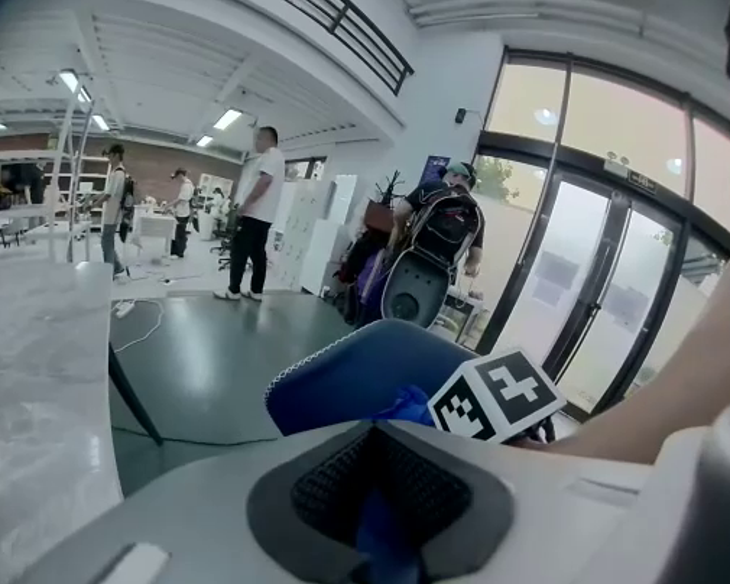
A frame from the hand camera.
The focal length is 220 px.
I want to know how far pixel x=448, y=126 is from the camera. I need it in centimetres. 231 centimeters.
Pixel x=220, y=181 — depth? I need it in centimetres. 527 centimeters.
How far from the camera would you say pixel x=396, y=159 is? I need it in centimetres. 276 centimeters.
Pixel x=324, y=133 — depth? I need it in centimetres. 366 centimeters.
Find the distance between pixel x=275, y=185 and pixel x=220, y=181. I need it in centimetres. 515 centimeters.
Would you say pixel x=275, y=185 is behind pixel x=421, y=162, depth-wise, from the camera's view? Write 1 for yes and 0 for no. 0
